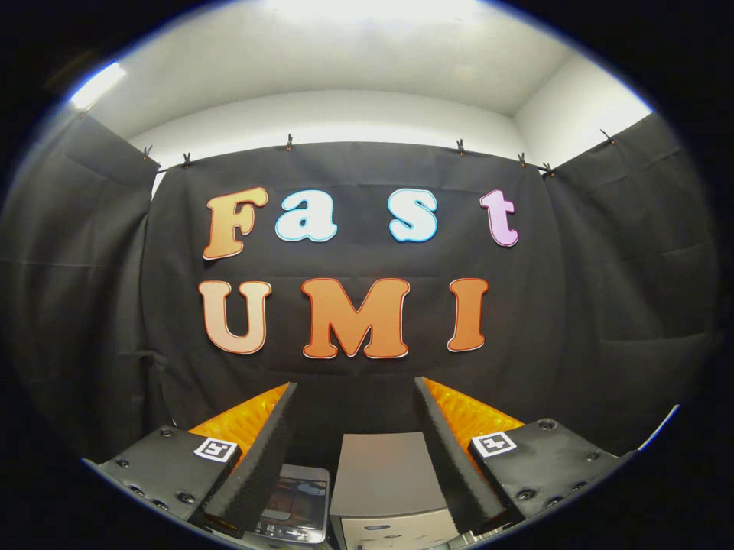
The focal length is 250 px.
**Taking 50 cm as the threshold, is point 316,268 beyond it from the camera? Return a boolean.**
True

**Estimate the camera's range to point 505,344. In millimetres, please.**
Close to 886 mm.

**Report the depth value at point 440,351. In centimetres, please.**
I'd say 86.6 cm.

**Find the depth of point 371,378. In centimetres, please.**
Around 83.5 cm.

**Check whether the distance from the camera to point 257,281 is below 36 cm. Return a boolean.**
False

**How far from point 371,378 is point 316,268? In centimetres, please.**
Around 50.9 cm, point to point.

